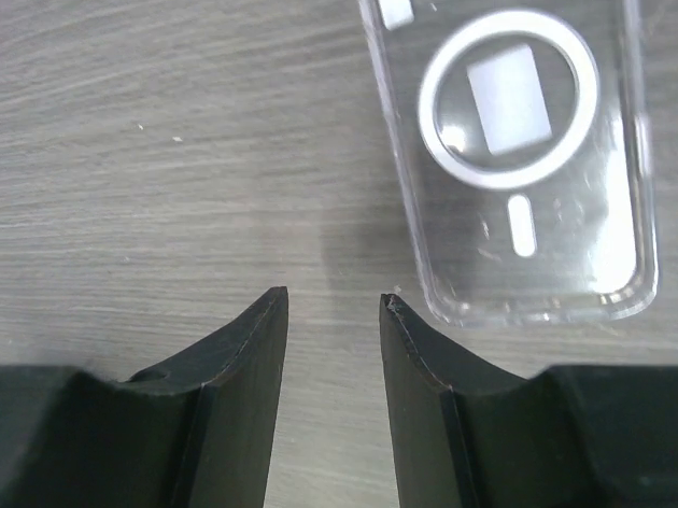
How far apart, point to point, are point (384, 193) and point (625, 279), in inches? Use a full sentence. From point (384, 193) to point (625, 279) it is 3.5 inches.
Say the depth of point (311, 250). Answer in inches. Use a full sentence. Point (311, 250) is at a depth of 7.2 inches.
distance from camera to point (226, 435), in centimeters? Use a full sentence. The estimated depth of point (226, 435) from the camera is 7.2 centimeters.
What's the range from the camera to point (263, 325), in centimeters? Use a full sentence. The distance between the lens and point (263, 325) is 10.7 centimeters.
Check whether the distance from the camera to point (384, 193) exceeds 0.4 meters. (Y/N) N
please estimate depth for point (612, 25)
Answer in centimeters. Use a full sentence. Measured from the camera, point (612, 25) is 12.5 centimeters away.
